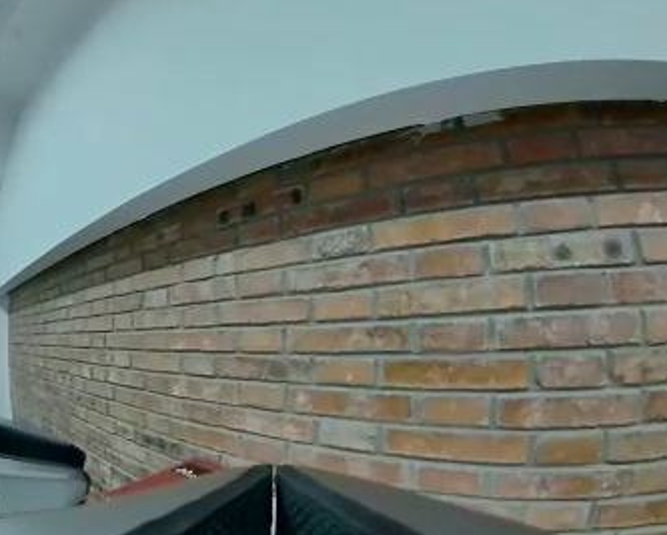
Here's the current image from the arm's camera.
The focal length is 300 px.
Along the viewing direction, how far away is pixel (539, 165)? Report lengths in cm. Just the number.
44.1
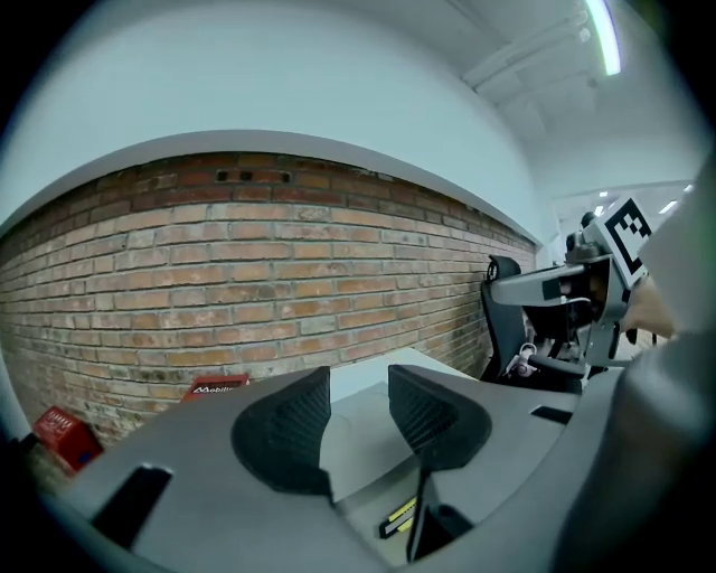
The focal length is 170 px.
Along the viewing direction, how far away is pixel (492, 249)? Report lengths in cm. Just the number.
97.1
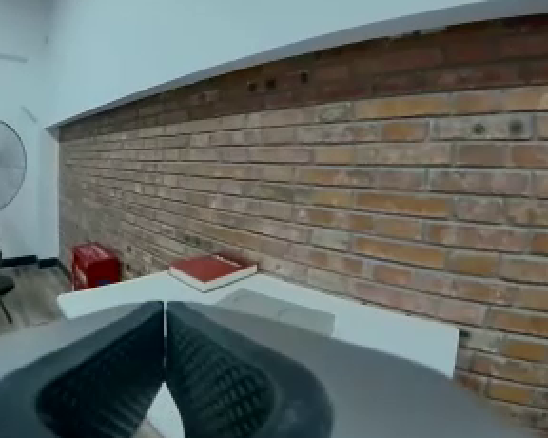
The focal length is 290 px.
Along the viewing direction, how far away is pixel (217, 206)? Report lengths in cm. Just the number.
104.8
